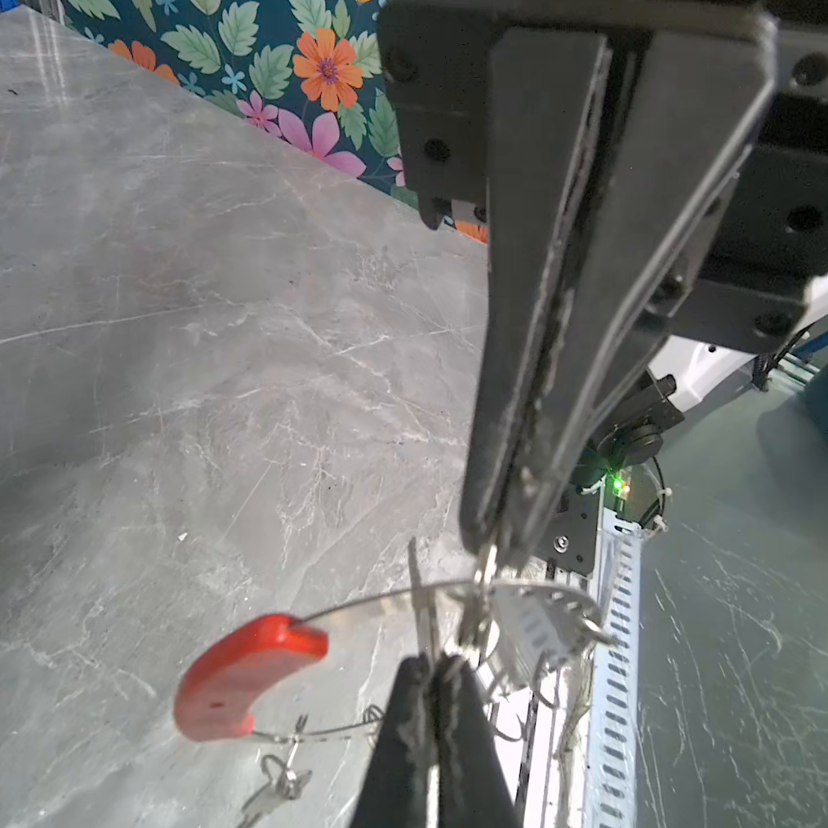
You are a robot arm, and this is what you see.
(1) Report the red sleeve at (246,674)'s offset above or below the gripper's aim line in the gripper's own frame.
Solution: Down: 2.3 cm.
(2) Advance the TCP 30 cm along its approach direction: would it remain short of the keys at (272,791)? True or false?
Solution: False.
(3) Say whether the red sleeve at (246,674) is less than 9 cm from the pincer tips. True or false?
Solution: True.
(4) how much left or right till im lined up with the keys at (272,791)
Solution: Left: 9.3 cm.
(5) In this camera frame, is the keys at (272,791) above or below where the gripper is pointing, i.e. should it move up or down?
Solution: Down.
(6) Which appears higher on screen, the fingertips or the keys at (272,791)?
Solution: The fingertips.
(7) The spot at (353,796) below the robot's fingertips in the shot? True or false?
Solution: True.
